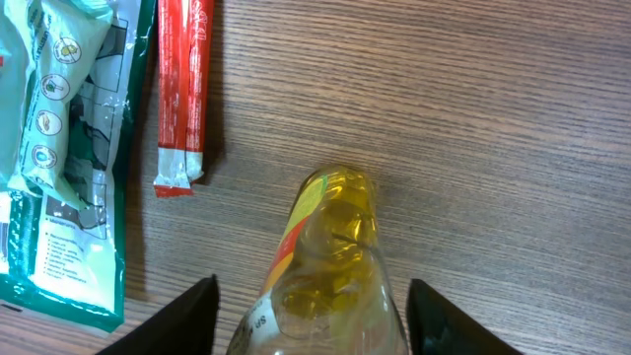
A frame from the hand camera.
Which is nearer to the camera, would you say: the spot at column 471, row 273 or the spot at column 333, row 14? spot at column 333, row 14
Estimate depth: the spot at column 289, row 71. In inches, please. 7.0
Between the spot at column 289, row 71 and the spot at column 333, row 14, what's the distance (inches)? 1.5
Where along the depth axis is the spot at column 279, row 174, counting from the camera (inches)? 7.7
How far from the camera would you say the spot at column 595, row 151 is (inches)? 6.8
